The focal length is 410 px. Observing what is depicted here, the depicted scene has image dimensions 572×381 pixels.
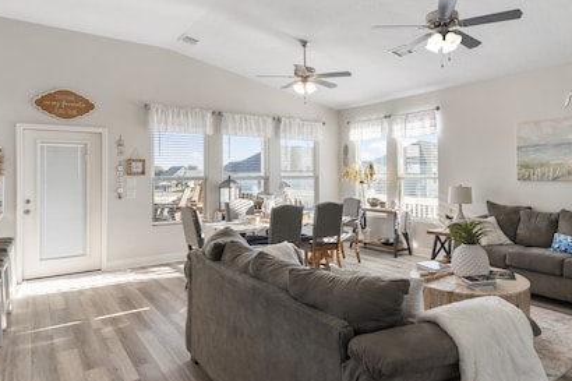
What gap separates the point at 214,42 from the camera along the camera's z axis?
5.99m

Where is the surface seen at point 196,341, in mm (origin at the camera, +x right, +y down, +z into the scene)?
(-601, 1039, 2892)

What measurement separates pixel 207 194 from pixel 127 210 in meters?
1.18

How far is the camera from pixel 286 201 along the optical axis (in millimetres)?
6768

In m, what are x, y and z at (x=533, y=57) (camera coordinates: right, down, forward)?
(2.97, -1.59, 4.68)

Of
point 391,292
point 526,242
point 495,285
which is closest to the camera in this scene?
point 391,292

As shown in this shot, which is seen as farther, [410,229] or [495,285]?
[410,229]

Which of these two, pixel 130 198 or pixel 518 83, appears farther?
pixel 130 198

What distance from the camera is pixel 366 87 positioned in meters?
6.79

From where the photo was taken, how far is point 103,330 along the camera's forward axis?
3736mm

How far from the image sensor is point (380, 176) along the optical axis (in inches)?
294

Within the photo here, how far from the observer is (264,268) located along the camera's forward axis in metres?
2.09

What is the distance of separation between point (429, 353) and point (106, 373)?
240 centimetres

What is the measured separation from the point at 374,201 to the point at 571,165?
3305 mm

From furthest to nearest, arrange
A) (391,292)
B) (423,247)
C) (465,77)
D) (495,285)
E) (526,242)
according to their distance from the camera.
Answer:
(423,247) → (465,77) → (526,242) → (495,285) → (391,292)

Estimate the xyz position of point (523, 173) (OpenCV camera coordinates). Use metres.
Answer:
(3.10, -0.22, 5.04)

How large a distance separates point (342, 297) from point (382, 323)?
0.59 ft

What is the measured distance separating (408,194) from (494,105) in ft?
6.99

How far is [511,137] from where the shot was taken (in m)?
5.23

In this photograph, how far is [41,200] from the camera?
5798 mm

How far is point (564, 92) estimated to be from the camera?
4647 millimetres

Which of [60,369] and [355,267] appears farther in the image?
[355,267]

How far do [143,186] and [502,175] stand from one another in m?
5.14
